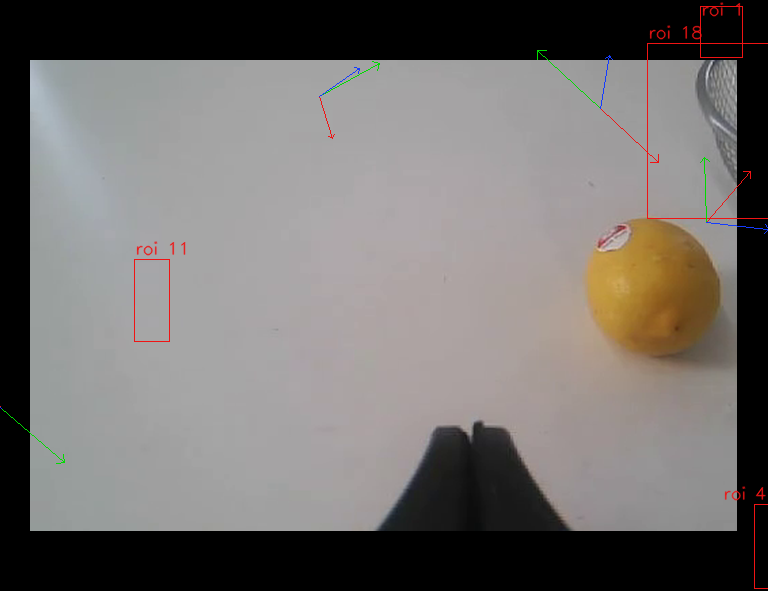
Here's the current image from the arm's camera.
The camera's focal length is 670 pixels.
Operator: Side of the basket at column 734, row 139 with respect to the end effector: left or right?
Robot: right
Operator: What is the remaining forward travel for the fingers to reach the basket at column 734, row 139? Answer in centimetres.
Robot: 21.9 cm
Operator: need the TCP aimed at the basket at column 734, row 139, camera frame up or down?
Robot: up
